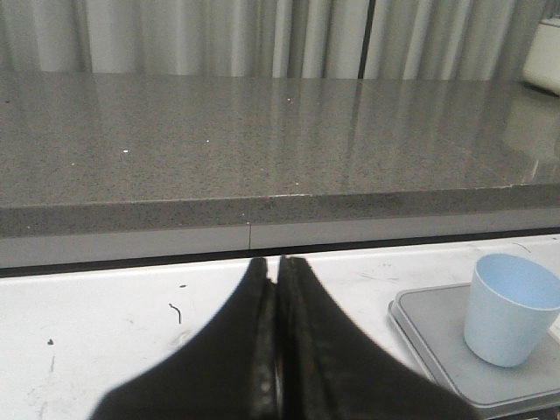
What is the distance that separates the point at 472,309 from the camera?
0.40 m

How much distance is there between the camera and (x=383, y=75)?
1213mm

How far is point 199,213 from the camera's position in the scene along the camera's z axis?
0.54m

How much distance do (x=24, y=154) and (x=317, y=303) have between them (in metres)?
0.64

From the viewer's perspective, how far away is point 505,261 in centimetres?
41.0

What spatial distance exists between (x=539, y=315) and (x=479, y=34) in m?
1.08

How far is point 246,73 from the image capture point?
44.32 inches

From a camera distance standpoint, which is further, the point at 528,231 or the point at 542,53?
the point at 542,53

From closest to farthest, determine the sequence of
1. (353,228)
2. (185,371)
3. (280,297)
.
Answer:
1. (185,371)
2. (280,297)
3. (353,228)

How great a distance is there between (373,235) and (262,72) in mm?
680

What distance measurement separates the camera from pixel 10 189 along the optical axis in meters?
0.52

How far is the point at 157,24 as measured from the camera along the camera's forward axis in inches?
41.86

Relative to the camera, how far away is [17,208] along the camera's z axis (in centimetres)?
48.8

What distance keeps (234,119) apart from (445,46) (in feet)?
2.41

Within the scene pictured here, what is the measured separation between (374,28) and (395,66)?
0.13 meters

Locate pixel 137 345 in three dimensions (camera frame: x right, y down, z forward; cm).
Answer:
(-14.7, 15.9, 44.4)

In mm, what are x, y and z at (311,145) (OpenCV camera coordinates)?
(52, -74, 709)

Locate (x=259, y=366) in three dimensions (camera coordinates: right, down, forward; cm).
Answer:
(-0.4, 2.9, 7.1)

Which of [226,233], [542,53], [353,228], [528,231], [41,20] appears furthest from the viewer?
[542,53]

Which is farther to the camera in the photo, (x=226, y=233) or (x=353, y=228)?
(x=353, y=228)

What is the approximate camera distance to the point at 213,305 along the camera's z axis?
501mm

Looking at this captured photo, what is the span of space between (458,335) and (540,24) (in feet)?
3.45

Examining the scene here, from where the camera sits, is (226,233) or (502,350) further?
(226,233)
